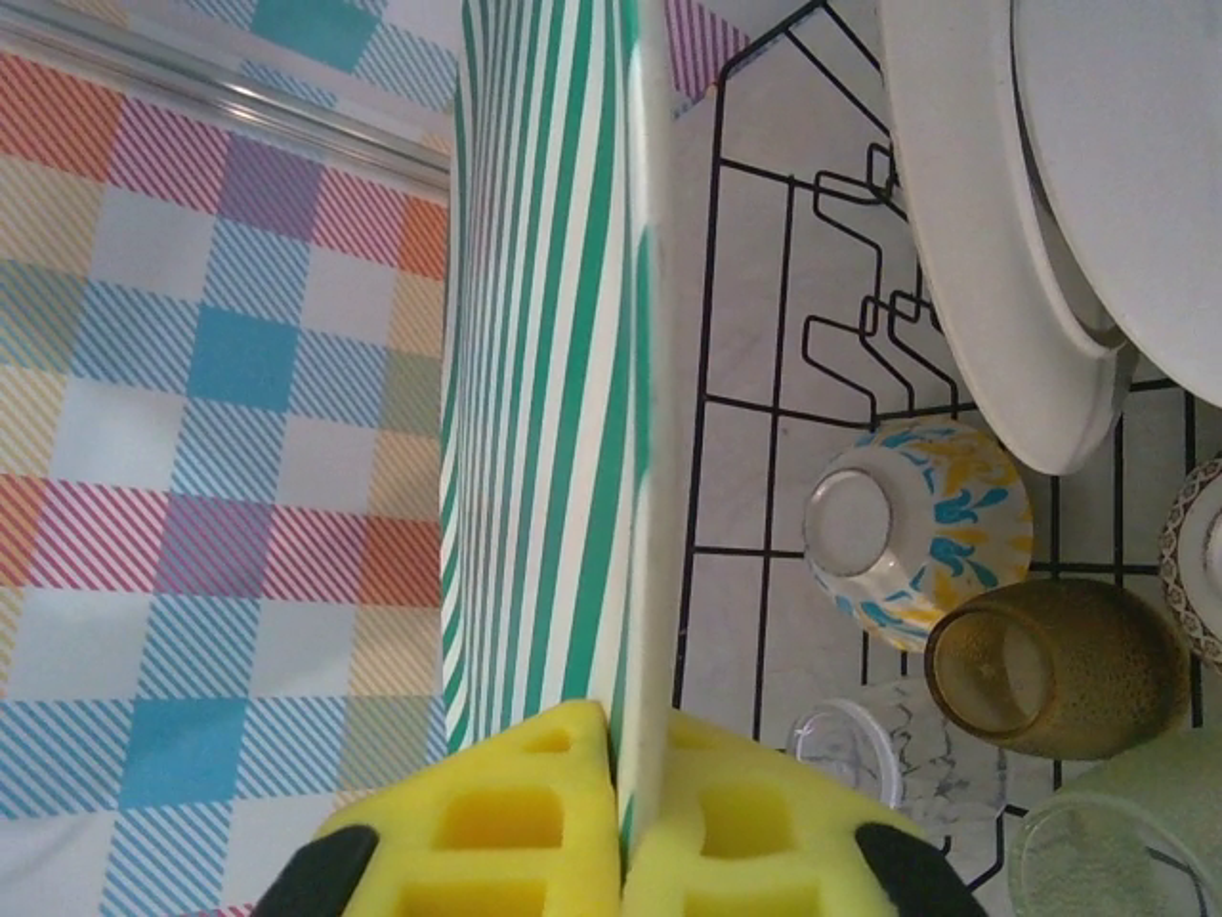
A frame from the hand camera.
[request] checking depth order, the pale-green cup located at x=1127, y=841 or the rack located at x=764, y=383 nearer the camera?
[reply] pale-green cup
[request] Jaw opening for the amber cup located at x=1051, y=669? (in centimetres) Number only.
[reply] 6.5
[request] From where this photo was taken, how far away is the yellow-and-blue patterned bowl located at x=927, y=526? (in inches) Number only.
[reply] 13.2
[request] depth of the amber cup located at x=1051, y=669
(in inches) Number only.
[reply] 10.0
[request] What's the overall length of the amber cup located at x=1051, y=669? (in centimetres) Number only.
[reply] 9.7
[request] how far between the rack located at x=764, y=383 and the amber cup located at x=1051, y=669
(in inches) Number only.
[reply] 12.3
